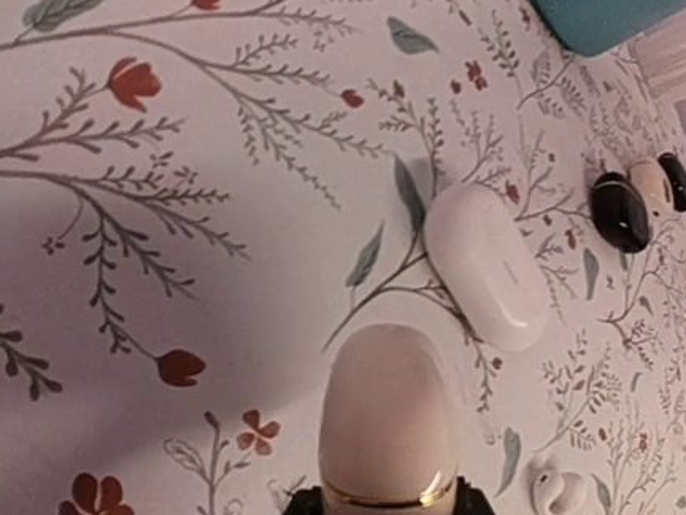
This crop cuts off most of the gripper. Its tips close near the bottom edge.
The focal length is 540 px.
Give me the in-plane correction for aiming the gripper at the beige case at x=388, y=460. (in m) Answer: 0.000 m to the right, then 0.026 m up
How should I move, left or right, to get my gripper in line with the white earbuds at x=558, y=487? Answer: right
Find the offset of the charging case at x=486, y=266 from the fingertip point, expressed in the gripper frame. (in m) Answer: 0.033 m to the right, then 0.001 m up, then 0.097 m forward
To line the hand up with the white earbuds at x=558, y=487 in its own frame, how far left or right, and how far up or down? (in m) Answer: 0.069 m to the right, then 0.089 m down
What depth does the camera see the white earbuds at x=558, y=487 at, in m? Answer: 0.197 m
